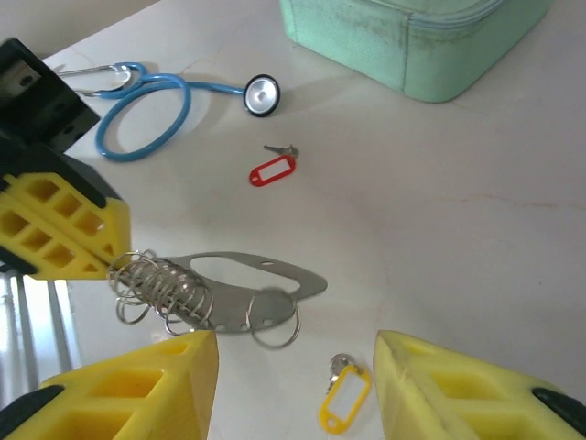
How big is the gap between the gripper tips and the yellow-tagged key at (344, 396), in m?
0.183 meters.
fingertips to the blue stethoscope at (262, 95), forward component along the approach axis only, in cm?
34.5 centimeters.
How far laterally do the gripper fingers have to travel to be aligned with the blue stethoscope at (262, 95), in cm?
Left 3.7 centimeters.
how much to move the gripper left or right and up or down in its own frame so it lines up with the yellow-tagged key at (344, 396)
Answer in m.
Right 0.035 meters; down 0.150 meters.
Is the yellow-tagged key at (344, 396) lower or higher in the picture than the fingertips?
Lower.
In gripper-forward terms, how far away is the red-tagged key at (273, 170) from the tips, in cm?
27.2 centimeters.
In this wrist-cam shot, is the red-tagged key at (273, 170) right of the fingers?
No.
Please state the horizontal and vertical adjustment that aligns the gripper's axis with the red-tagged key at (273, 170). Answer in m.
Left 0.022 meters; down 0.044 meters.
